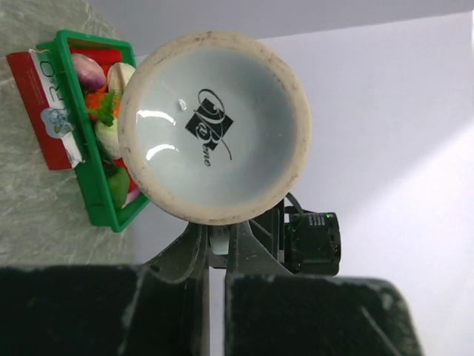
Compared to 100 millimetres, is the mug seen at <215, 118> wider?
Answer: no
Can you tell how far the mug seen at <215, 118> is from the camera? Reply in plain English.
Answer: From where the picture was taken, the mug seen at <215, 118> is about 106 millimetres away.
